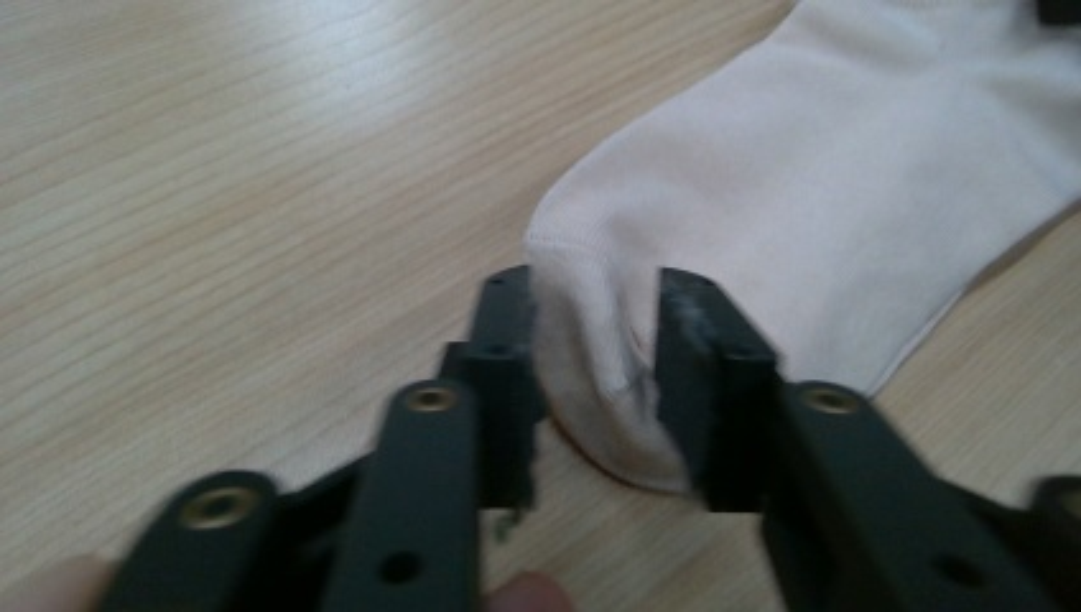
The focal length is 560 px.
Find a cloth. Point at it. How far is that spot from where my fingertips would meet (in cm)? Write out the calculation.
Where the fingertips would meet: pixel (587, 343), depth ~ 11.4 cm
Cloth: pixel (852, 167), depth ~ 12.3 cm
Forward = object depth - fingertip depth = 12.3 - 11.4 = 0.9 cm
Right of the fingertips ~ 6.0 cm
Down from the fingertips ~ -3.9 cm
Distance = sqrt(forward**2 + right**2 + down**2) = sqrt(0.9**2 + 6.0**2 + (-3.9)**2) = 7.2 cm
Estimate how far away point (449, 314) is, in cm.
12.5
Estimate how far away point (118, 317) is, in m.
0.122
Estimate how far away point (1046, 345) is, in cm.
12.6
